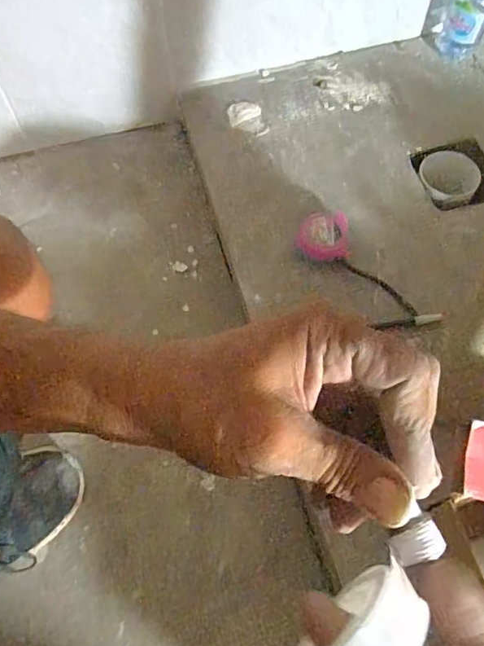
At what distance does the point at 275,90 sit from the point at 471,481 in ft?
2.206

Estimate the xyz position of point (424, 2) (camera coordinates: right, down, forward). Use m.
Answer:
(0.306, -0.536, 0.834)

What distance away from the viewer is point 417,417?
0.210m

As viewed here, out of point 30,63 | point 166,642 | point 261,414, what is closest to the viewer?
point 261,414

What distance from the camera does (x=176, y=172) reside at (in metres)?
0.833

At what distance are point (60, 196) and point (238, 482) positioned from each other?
551 millimetres

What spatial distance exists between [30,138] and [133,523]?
62.7 centimetres

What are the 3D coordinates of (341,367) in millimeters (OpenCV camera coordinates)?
(42, 19, 215)

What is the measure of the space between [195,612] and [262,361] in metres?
0.502

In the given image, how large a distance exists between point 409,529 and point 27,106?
83.0cm

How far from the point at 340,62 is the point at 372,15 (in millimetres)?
100

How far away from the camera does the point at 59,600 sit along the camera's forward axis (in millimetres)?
603

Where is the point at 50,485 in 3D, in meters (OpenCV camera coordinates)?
(-0.229, 0.194, 0.613)

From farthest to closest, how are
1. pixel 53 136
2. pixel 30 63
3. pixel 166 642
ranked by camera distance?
pixel 53 136 → pixel 30 63 → pixel 166 642

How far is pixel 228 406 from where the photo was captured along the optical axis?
20.8 centimetres

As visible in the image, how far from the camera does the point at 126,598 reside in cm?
60.6

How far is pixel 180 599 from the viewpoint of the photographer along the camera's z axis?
602mm

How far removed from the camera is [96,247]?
0.839 m

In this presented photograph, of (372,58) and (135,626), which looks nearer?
(135,626)

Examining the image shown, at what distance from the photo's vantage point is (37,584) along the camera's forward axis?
607 millimetres

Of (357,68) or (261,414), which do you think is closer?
(261,414)

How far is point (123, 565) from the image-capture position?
2.037 feet

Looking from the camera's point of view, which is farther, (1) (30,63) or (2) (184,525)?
(1) (30,63)
